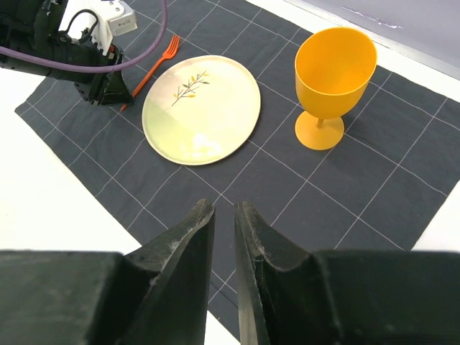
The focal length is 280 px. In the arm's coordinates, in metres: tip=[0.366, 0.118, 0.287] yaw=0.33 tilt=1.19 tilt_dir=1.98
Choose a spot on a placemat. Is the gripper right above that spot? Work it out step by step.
Placemat: pixel (371, 192)
Spot straight below the gripper: (263, 240)
Offset right in the image ≈ 0.155 m
Offset up in the image ≈ 0.065 m
Image right, in the arm's axes = (cos(yaw), sin(yaw)) = (cos(0.33), sin(0.33)) = (0.946, 0.324)
Image up, in the arm's axes = (-sin(yaw), cos(yaw)) = (-0.324, 0.946)
Move = offset right · image right + offset up · image up = 0.155 · (0.946, 0.324) + 0.065 · (-0.324, 0.946) = (0.126, 0.112) m
Target = tip + move = (0.366, 0.118) + (0.126, 0.112) = (0.492, 0.230) m
Distance to move = √(0.126² + 0.112²) = 0.169 m
Lined up (within 0.02 m)? 0.169 ≥ 0.02, so no
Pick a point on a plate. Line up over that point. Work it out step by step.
Plate: pixel (202, 109)
Spot straight below the gripper: (263, 240)
Offset right in the image ≈ -0.097 m
Offset up in the image ≈ 0.220 m
Image right, in the arm's axes = (cos(yaw), sin(yaw)) = (cos(0.33), sin(0.33)) = (0.946, 0.324)
Image up, in the arm's axes = (-sin(yaw), cos(yaw)) = (-0.324, 0.946)
Move = offset right · image right + offset up · image up = -0.097 · (0.946, 0.324) + 0.220 · (-0.324, 0.946) = (-0.163, 0.177) m
Target = tip + move = (0.366, 0.118) + (-0.163, 0.177) = (0.203, 0.295) m
Distance to move = √((-0.163)² + 0.177²) = 0.241 m
Already lined up (within 0.02 m)? 0.241 ≥ 0.02, so no
